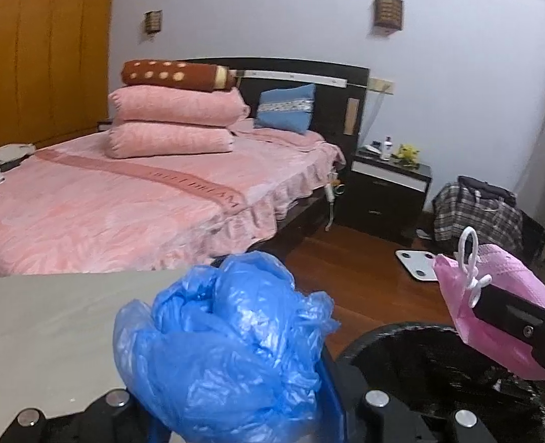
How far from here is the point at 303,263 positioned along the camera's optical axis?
1.515 m

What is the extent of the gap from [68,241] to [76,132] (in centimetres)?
295.0

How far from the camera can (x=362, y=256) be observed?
1627mm

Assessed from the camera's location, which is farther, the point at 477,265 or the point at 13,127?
the point at 13,127

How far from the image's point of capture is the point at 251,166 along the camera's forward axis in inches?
51.77

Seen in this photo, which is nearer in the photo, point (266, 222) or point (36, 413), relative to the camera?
point (36, 413)

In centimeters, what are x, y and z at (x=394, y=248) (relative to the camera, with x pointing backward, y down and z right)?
(-176.9, 14.3, 73.6)

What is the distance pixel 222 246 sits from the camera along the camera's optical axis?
96.4 cm

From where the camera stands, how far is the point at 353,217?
6.242 feet

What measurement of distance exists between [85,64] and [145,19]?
85.8 centimetres

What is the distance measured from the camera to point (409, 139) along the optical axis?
6.297ft

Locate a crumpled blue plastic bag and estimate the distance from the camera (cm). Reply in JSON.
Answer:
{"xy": [225, 353], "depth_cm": 7.2}

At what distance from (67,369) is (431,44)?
2.337 m

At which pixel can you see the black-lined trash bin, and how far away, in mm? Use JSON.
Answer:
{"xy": [387, 343], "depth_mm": 388}

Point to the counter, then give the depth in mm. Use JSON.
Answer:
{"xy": [8, 338], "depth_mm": 300}

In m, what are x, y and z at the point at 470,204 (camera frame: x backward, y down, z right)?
(-1.608, -0.144, 1.191)

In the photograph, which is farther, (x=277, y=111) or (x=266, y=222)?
(x=277, y=111)

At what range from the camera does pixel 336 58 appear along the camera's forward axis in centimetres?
196.3

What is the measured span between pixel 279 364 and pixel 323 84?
7.212 feet

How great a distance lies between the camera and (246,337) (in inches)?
3.21
